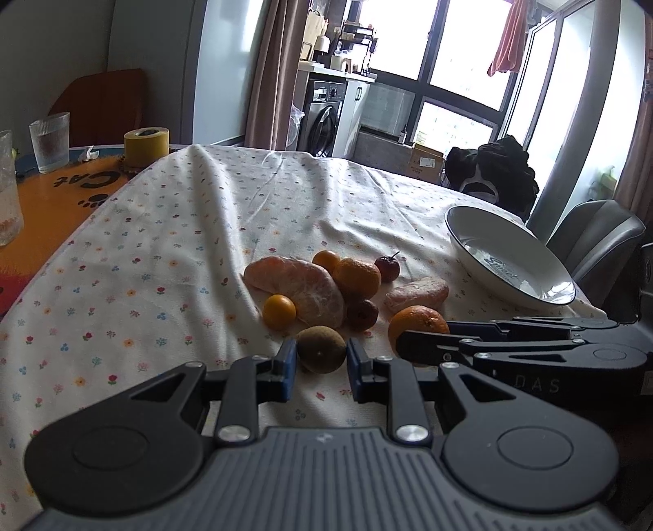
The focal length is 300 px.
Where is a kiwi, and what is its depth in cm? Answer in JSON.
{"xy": [320, 345], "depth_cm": 14.3}
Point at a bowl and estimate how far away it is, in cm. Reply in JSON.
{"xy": [500, 253], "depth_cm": 37.9}
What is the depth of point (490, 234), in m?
0.396
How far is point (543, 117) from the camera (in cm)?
133.0
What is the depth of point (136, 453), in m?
0.046
